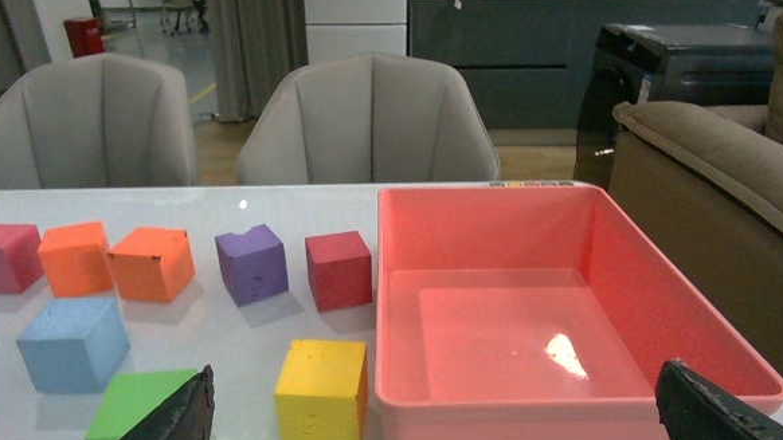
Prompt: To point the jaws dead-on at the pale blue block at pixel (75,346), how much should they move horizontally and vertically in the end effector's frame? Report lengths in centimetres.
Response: 25.3 cm left and 21.4 cm down

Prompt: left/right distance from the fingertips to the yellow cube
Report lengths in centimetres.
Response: 4.4 cm left

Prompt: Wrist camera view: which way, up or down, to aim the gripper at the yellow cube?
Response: down

